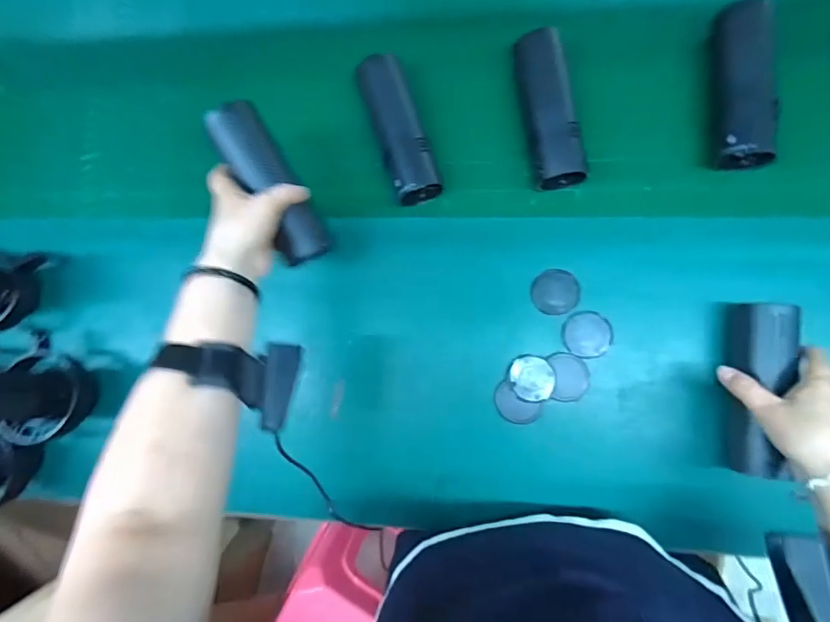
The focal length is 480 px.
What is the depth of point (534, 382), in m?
0.517
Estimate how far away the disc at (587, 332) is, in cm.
51.6
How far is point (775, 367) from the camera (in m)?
0.441
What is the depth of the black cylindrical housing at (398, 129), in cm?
54.9
